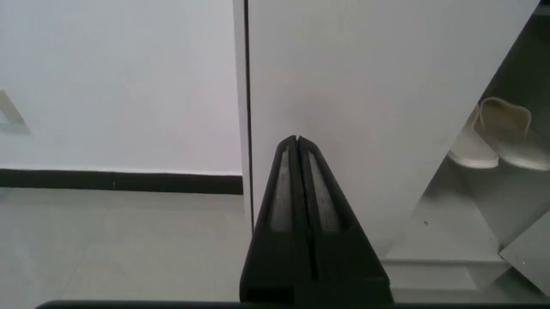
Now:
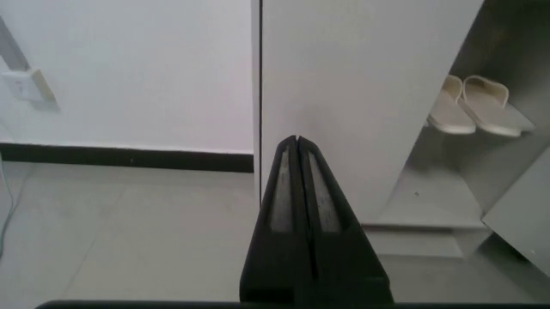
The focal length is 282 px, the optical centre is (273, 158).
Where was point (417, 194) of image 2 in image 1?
[426, 224]
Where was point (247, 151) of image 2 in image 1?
[235, 172]
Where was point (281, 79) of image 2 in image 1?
[272, 116]
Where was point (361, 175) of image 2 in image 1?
[366, 214]
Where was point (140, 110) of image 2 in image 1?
[119, 131]
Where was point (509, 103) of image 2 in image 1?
[532, 129]
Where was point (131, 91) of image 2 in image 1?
[109, 111]
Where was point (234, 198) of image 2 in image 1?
[225, 225]
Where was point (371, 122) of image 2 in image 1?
[380, 160]
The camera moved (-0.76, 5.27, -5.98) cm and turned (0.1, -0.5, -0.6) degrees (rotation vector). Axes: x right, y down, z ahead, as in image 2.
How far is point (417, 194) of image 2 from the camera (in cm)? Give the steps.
Match in image 1: (426, 224)
Lens distortion: small
Corrected for the turn = (426, 224) rotated by (-0.1, 0.5, 0.6) degrees = (429, 226)
Shift in y = 226 - 194 = 32 px
Pixels from centre = 226 - 158 = 68 px
Depth = (focal length * move down - pixels from centre * move ahead) / shift = (282 * 5.27 - 68 * (-5.98)) / 32 = (1486.14 - (-406.64)) / 32 = 1892.78 / 32 = 59.1 cm
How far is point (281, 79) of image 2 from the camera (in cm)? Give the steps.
Match in image 1: (272, 116)
Lens distortion: small
Corrected for the turn = (272, 116) rotated by (-0.1, 0.5, 0.6) degrees = (275, 117)
Shift in y = 117 - 79 = 38 px
Pixels from centre = 117 - 158 = -41 px
Depth = (focal length * move down - pixels from centre * move ahead) / shift = (282 * 5.27 - (-41) * (-5.98)) / 38 = (1486.14 - 245.18) / 38 = 1240.96 / 38 = 32.7 cm
